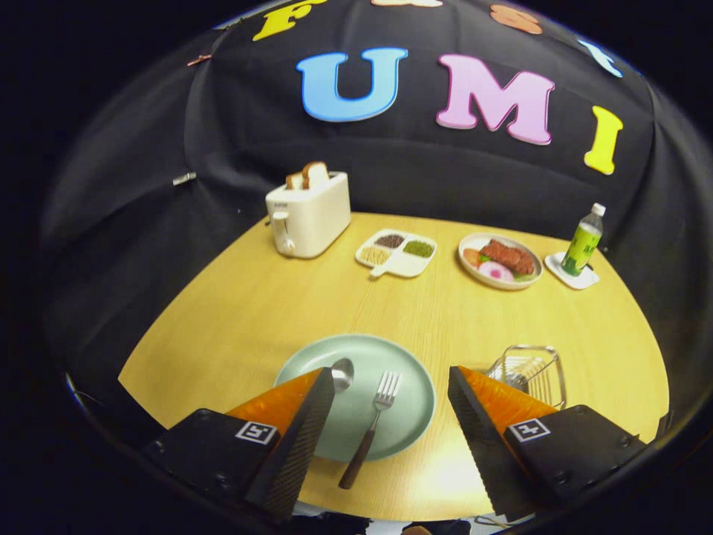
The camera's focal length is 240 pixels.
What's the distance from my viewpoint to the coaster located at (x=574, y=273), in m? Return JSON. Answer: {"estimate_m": 0.393}
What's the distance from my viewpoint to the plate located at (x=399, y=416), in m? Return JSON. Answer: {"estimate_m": 0.232}
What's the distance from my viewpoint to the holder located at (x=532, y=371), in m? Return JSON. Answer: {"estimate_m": 0.247}
